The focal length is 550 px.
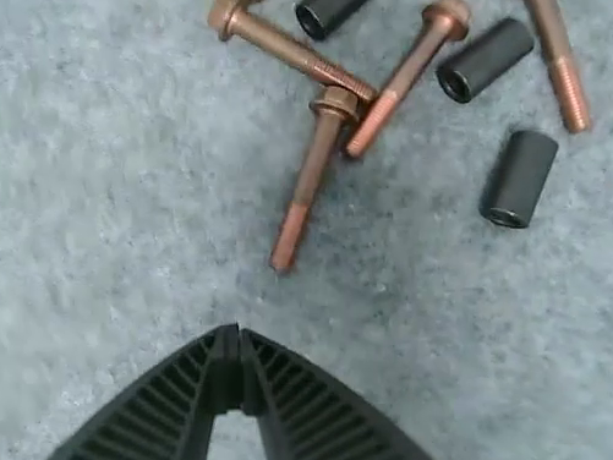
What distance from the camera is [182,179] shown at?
0.23 m

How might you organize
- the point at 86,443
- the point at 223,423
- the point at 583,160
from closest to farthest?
the point at 86,443 → the point at 223,423 → the point at 583,160

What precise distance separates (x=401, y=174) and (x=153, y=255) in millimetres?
106

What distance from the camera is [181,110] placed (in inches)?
9.07

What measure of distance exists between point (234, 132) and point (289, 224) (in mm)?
47

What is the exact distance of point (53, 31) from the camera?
23.7 cm

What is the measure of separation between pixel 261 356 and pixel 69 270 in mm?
131

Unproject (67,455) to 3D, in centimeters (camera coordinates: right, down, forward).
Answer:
(-3.8, 3.6, 8.5)

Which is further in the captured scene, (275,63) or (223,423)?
(275,63)

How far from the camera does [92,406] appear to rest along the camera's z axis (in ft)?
0.69

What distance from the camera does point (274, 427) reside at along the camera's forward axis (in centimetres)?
9.5

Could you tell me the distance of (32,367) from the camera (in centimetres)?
21.1

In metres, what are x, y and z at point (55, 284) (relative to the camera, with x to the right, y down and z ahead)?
(-0.101, 0.022, 0.217)

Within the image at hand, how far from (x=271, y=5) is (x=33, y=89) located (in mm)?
107

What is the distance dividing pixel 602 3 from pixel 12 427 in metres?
0.29

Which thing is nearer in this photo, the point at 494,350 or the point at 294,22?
the point at 494,350

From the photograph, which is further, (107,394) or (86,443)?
(107,394)

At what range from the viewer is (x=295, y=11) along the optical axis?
231 mm

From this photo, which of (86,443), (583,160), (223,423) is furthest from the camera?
(583,160)

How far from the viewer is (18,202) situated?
0.729 feet

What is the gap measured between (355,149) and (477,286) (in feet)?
0.23

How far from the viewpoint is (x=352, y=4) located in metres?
0.23

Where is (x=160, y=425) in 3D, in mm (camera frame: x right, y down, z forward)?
(-26, 35, 96)
